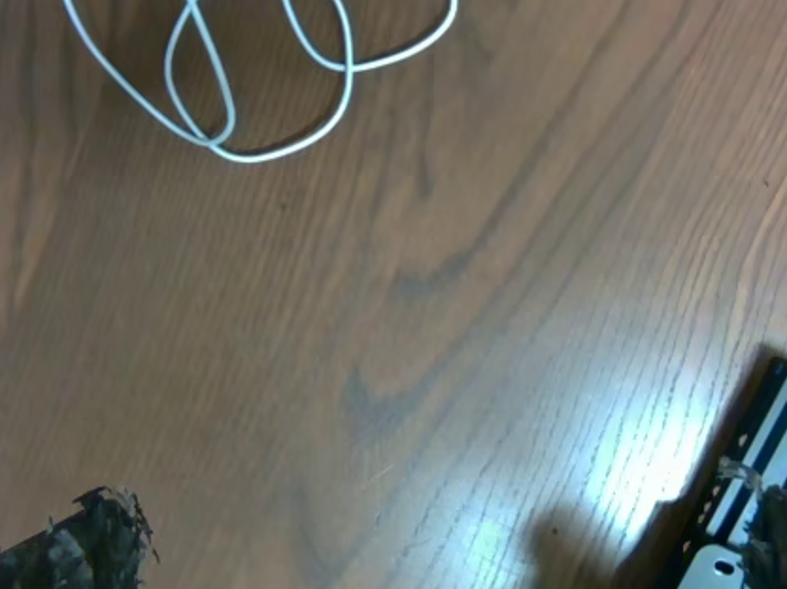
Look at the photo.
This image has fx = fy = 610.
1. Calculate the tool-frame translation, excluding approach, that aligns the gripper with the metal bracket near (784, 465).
Right 19 cm; down 13 cm.
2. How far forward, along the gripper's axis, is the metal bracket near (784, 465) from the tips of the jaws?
About 20 cm.
